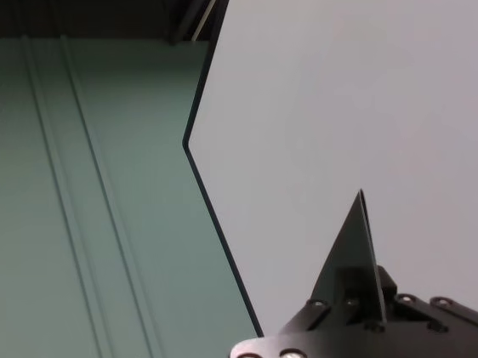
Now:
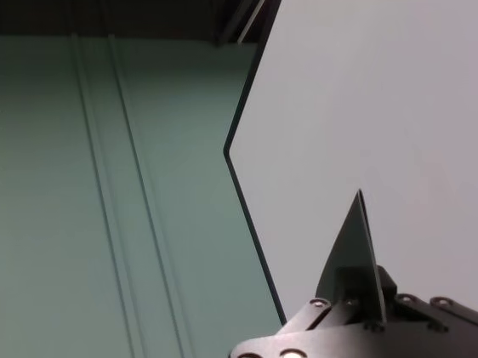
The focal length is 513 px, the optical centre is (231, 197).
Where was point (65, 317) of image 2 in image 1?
[28, 320]
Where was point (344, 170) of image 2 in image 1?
[298, 152]
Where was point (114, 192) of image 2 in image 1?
[72, 193]
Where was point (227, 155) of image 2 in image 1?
[186, 147]
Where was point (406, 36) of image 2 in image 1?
[349, 22]
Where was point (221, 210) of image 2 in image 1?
[182, 206]
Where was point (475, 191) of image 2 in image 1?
[416, 162]
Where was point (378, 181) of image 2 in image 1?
[329, 160]
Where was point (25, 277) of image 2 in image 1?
out of view
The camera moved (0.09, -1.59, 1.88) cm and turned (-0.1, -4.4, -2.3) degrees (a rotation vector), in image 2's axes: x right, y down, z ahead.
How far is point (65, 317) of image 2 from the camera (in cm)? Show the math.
In image 1: (28, 320)
Lens distortion: small
Without the rotation = (28, 320) rotated by (0.1, 4.4, 2.3) degrees = (68, 309)
Disparity in y = 309 − 317 = -8 px, too small to triangulate
Depth ≈ 124.0 cm
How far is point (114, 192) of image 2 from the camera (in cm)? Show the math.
In image 1: (72, 193)
Lens distortion: small
Without the rotation = (72, 193) rotated by (0.1, 4.4, 2.3) degrees = (115, 187)
Disparity in y = 187 − 192 = -5 px, too small to triangulate
Depth ≈ 150.4 cm
